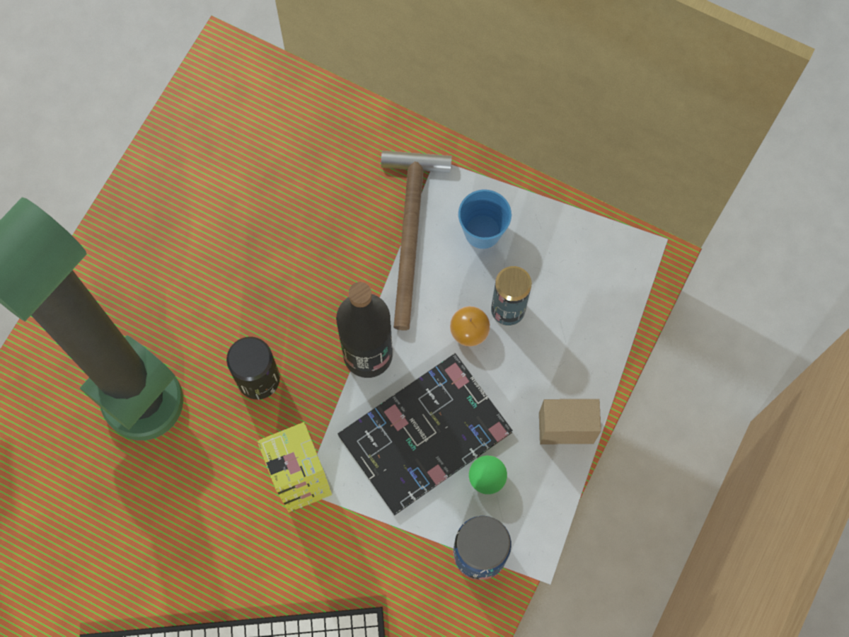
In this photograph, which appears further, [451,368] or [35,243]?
[451,368]

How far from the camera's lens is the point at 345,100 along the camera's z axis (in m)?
2.21

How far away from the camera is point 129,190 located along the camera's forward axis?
2168mm

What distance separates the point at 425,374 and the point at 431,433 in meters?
0.09

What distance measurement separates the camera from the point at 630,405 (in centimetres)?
282.3

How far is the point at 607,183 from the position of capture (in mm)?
2555

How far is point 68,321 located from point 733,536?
1.22 metres

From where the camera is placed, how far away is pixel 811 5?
3096 millimetres

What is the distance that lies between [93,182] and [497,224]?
3.846 feet

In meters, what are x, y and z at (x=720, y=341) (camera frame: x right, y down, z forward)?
(0.619, 0.048, 2.864)

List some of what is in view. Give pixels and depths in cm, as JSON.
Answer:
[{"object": "cup", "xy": [484, 217], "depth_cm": 215.2}, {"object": "can", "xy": [253, 367], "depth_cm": 195.8}]

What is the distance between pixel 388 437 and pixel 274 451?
9.57 inches

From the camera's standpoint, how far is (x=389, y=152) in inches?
85.09

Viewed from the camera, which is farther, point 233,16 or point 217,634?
point 233,16

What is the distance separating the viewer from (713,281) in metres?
2.90

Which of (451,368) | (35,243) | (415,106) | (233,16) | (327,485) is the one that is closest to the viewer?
(35,243)

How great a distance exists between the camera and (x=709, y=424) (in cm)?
281.2

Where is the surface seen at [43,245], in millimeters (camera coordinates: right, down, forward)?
(-404, -77, 1451)
